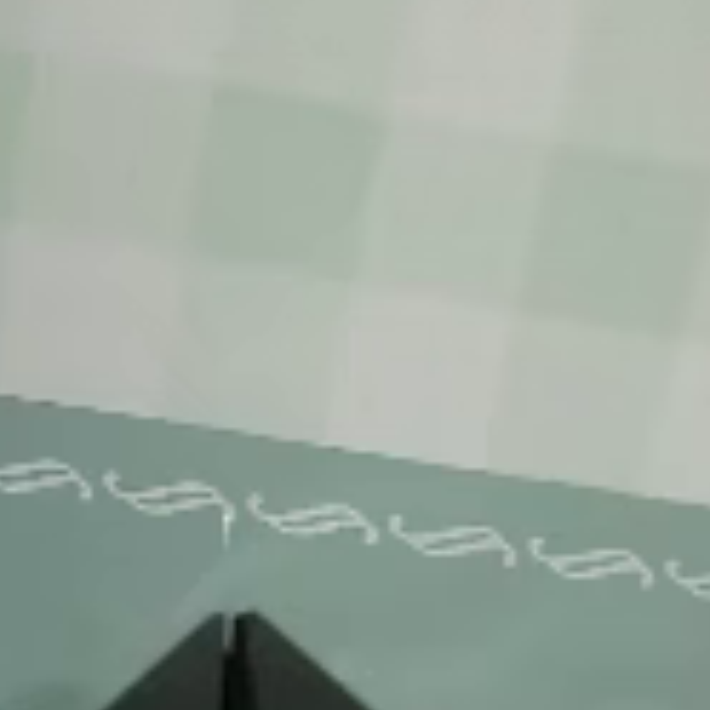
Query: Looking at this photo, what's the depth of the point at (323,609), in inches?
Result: 13.7 inches
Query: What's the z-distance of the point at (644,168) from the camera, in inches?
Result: 12.9 inches
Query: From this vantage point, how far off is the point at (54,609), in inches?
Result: 13.3 inches
